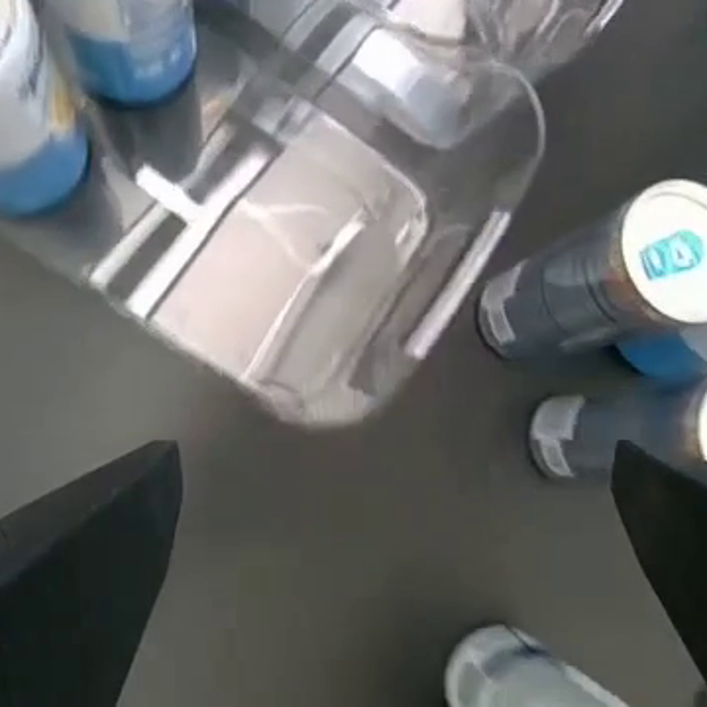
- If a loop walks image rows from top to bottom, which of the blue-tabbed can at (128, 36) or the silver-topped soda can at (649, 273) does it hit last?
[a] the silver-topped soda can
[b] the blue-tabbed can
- a
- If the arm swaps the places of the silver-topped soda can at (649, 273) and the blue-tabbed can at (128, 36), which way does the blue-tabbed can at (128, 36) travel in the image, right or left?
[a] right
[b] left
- a
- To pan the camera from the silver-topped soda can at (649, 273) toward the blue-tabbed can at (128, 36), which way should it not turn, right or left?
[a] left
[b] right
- b
